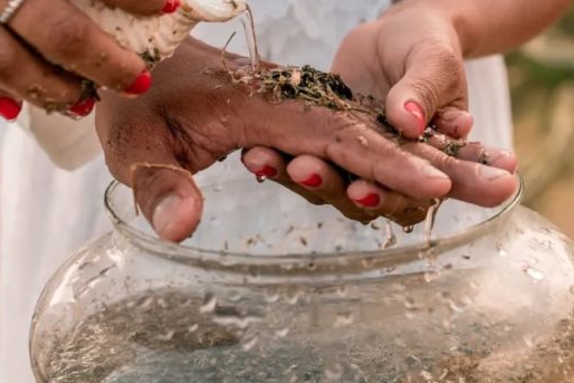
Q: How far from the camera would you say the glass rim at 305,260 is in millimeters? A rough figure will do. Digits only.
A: 712
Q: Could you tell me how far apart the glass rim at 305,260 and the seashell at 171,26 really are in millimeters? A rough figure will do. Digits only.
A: 118
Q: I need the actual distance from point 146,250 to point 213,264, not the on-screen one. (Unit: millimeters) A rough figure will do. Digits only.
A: 41
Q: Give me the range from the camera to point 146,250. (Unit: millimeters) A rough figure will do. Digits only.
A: 749
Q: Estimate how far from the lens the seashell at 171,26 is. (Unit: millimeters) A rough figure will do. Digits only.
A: 757
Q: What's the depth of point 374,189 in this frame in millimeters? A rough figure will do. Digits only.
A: 774
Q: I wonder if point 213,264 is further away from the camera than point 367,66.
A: nope
